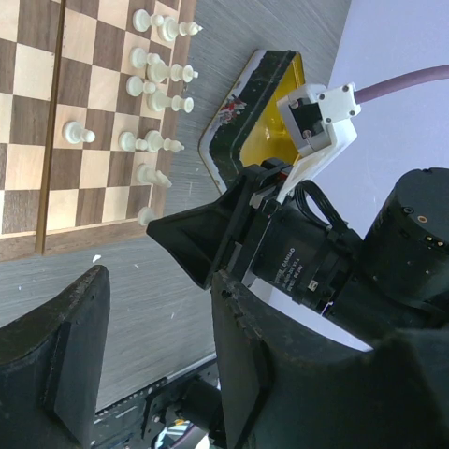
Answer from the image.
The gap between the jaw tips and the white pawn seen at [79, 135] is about 7.0 inches.
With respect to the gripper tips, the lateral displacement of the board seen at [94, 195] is 2.2 inches to the left.
